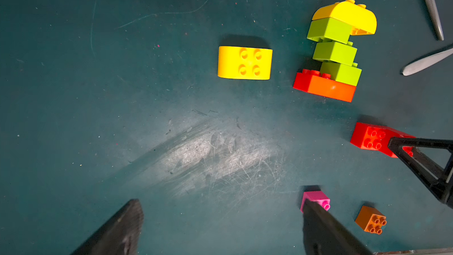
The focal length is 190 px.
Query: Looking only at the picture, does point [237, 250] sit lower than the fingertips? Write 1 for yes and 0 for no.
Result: 1.
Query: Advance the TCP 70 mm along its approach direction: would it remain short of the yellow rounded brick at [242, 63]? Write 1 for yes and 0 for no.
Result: 1
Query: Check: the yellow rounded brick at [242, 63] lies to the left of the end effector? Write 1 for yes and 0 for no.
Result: 0
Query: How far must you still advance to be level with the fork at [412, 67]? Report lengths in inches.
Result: 8.2 in.
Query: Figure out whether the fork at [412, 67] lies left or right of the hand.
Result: Right.
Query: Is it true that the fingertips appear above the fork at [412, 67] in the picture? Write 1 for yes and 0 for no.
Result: 0.
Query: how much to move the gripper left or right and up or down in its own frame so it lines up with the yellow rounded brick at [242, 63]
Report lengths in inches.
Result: Right: 0.8 in; up: 1.3 in.
